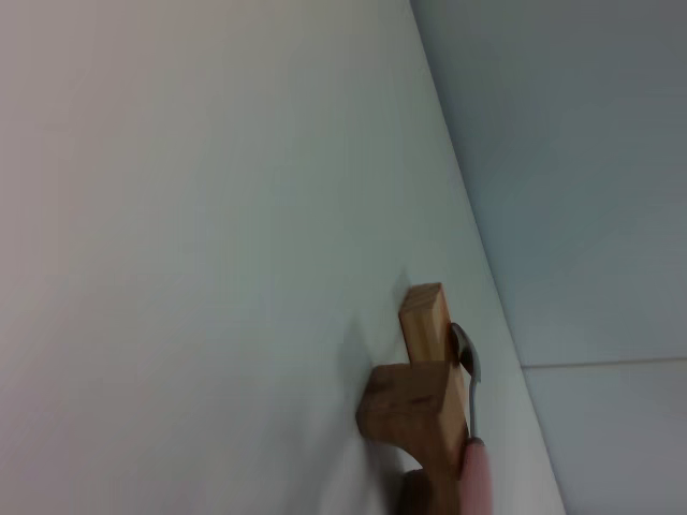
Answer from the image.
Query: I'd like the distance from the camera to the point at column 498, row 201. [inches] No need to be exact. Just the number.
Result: 19
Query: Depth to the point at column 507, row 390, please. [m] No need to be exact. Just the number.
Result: 0.53
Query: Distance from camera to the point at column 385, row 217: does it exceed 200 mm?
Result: Yes
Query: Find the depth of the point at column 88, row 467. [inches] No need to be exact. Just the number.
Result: 4
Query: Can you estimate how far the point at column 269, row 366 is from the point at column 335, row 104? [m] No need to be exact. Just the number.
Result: 0.11
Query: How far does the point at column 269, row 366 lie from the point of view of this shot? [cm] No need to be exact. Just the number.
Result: 16
